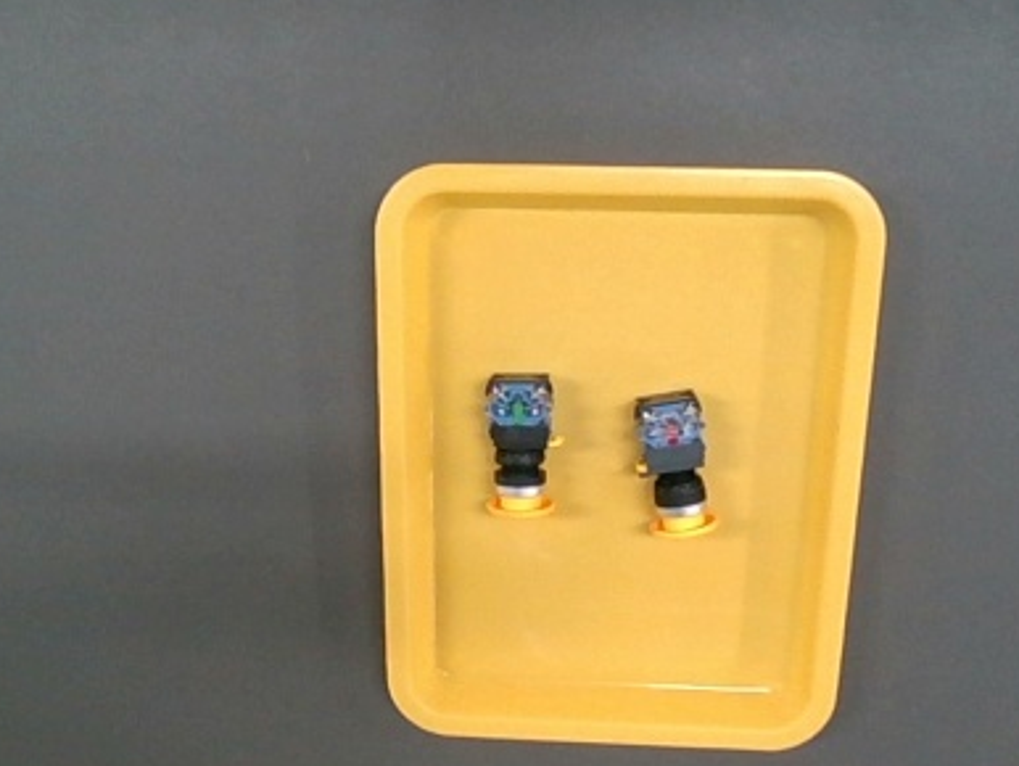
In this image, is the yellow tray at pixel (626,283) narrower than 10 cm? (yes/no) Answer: no
